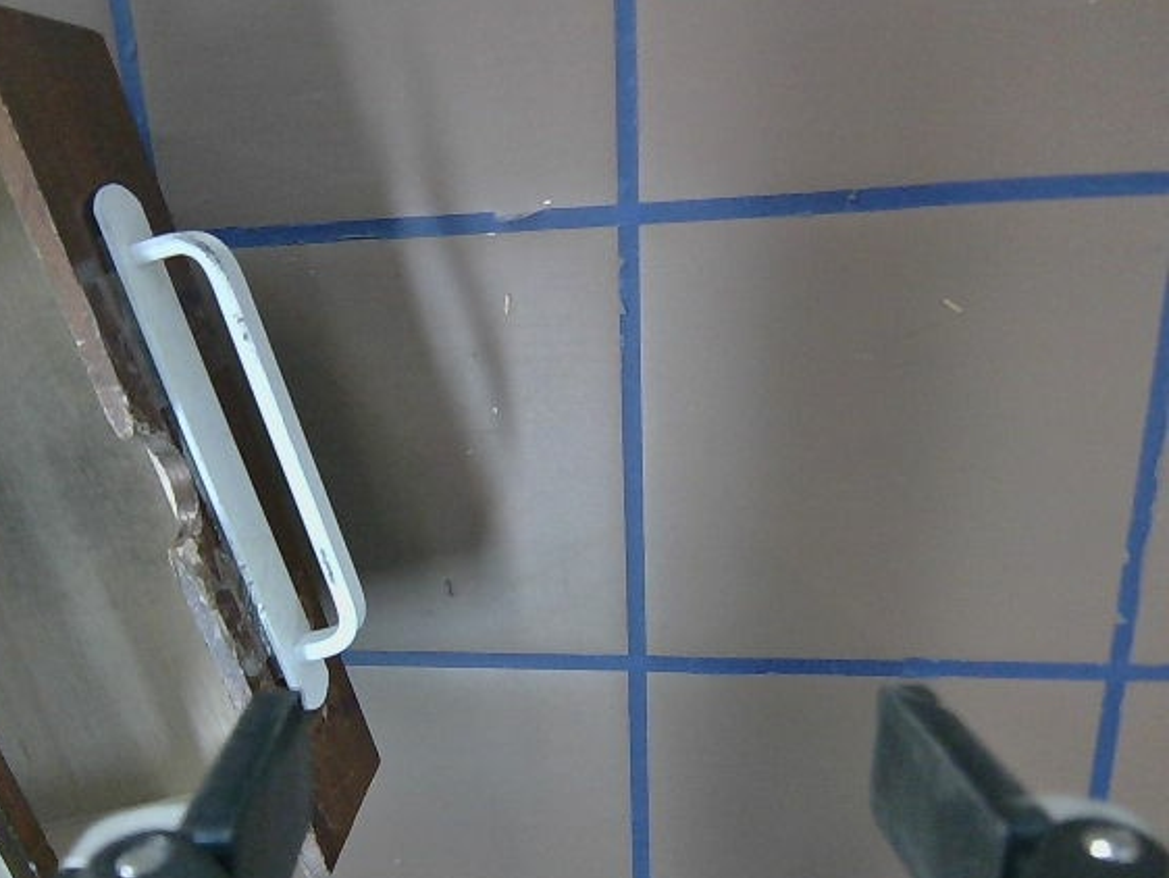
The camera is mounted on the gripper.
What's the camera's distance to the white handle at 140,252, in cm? approximately 33 cm
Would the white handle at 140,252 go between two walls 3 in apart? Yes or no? yes
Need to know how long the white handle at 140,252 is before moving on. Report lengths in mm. approximately 160 mm
